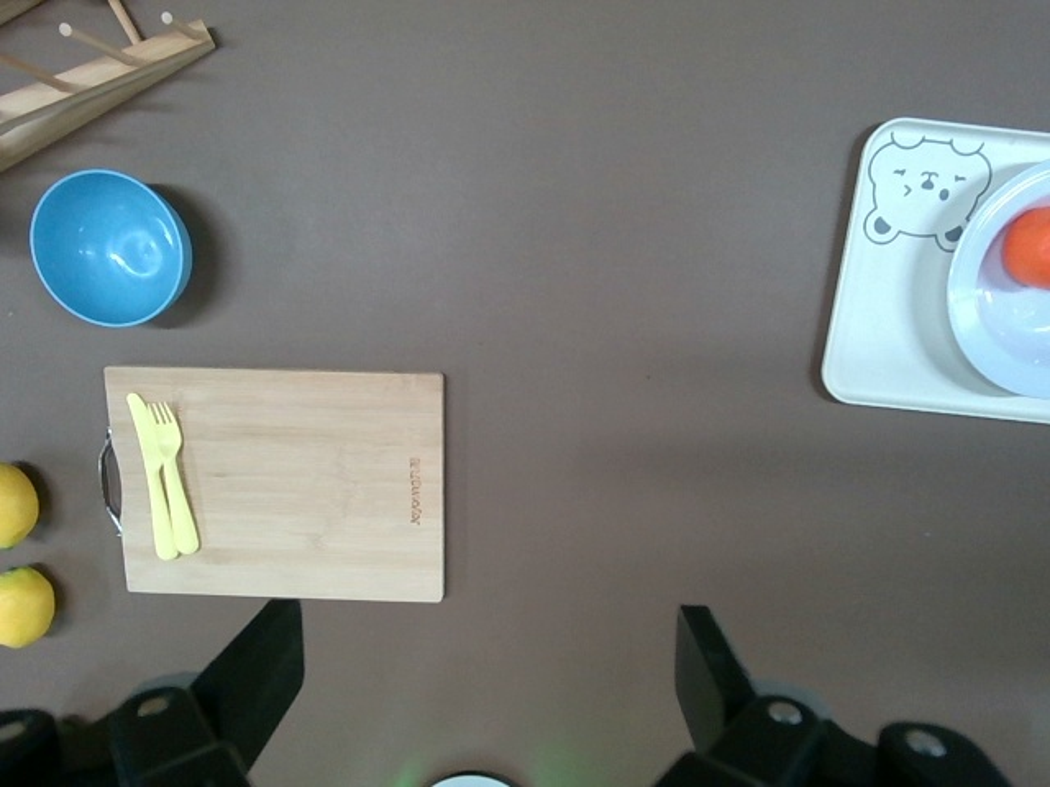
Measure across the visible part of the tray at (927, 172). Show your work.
Physical size: about 26.8 cm
Opposite edges: (934, 410), (962, 125)
Size in the image = sqrt((962 - 934)^2 + (410 - 125)^2) = 286 px
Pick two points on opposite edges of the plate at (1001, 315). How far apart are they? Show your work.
Physical size: about 18.4 cm
Opposite edges: (999, 191), (999, 384)
Size in the image = 384 - 191 = 193 px
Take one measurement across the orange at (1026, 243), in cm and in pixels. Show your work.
Physical size: about 6.5 cm
Opposite edges: (1026, 212), (1026, 284)
Size in the image = 284 - 212 = 72 px
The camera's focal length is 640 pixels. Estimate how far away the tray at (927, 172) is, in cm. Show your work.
Distance from the camera = focal length * physical size / size in the image = 640 * 26.8 / 286 = 60.0 cm
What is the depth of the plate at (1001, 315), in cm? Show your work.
Distance from the camera = focal length * physical size / size in the image = 640 * 18.4 / 193 = 61.0 cm
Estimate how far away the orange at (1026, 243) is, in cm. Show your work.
Distance from the camera = focal length * physical size / size in the image = 640 * 6.5 / 72 = 57.8 cm
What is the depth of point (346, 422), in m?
0.622
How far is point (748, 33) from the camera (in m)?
0.570
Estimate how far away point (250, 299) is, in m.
0.613
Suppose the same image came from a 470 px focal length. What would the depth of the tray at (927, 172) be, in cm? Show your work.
Distance from the camera = focal length * physical size / size in the image = 470 * 26.8 / 286 = 44.0 cm
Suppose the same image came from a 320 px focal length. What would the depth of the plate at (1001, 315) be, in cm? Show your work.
Distance from the camera = focal length * physical size / size in the image = 320 * 18.4 / 193 = 30.5 cm
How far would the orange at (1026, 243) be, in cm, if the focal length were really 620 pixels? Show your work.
Distance from the camera = focal length * physical size / size in the image = 620 * 6.5 / 72 = 56.0 cm
